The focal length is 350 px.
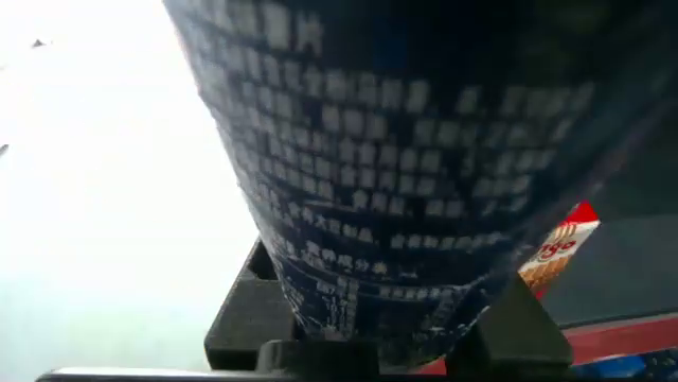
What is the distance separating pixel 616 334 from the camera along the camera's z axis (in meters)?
0.376

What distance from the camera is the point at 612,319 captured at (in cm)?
38.7

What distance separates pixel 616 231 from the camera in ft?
1.633

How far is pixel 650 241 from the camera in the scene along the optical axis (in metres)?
0.493

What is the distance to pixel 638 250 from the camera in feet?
1.555

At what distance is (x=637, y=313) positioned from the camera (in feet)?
1.295
